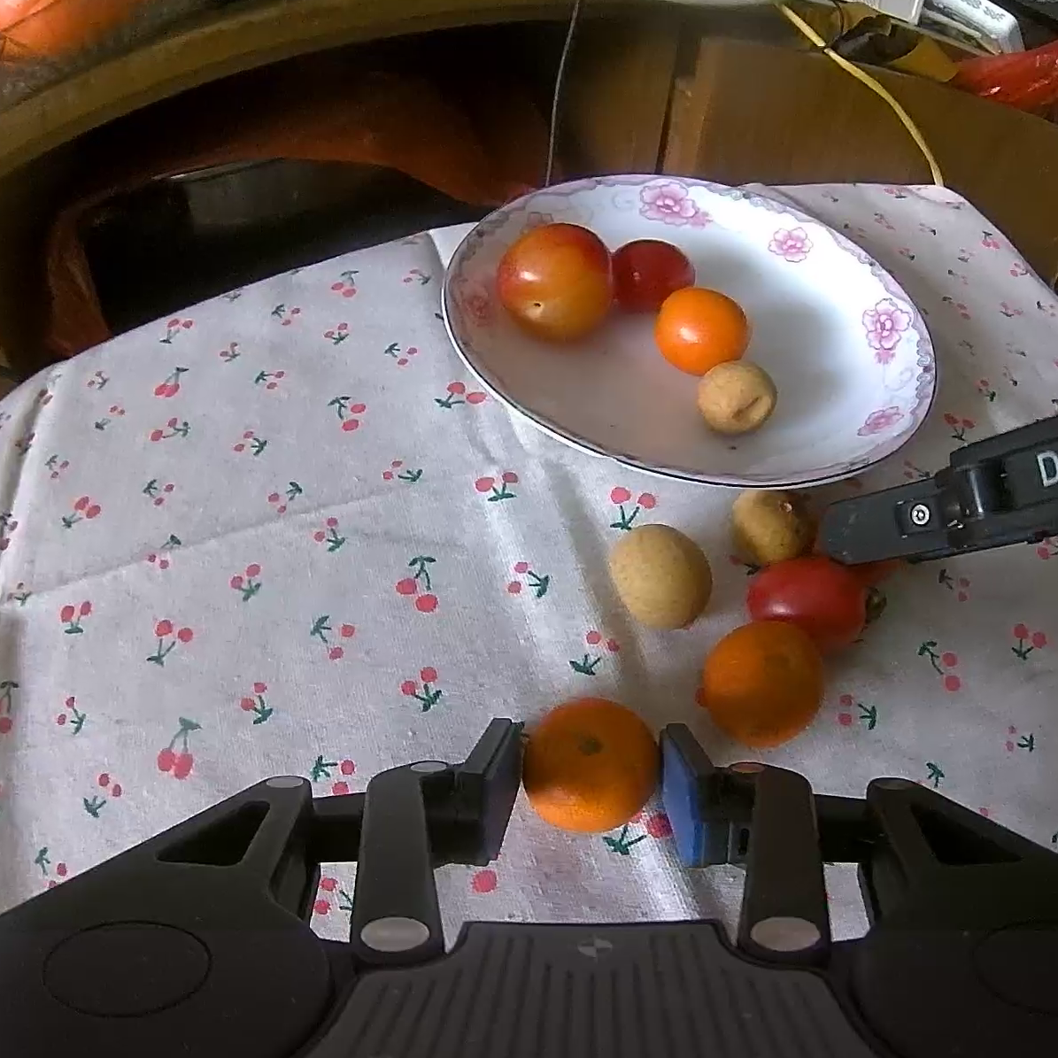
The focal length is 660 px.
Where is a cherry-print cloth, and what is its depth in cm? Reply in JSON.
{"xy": [241, 519], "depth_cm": 19.2}
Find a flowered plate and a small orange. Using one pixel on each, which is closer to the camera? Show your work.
Flowered plate: pixel (818, 404), depth ≈ 22.4 cm
Small orange: pixel (590, 766), depth ≈ 13.5 cm
Compare the depths: 13.5 < 22.4
Closer to the camera: small orange
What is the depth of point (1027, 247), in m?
0.42
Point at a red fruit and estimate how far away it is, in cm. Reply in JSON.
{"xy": [808, 598], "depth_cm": 17.3}
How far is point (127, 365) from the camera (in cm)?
22.4
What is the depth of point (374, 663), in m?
0.17
